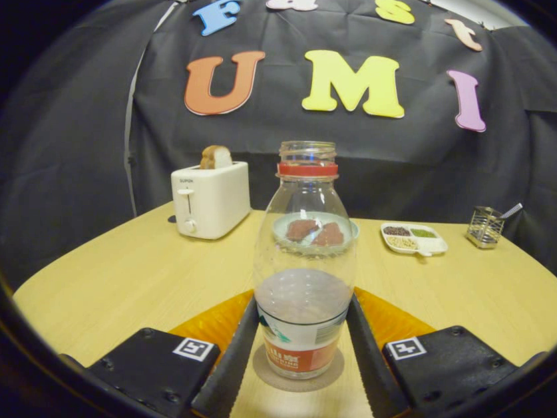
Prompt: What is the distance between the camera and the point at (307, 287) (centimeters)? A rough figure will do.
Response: 10 cm

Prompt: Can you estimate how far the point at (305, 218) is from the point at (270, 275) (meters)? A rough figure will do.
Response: 0.04 m

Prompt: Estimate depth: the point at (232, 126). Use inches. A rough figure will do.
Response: 32 in

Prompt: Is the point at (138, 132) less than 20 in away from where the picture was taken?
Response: no

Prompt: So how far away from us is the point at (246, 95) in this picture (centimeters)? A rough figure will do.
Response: 76 cm

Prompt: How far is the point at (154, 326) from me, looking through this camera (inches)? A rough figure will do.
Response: 9 in

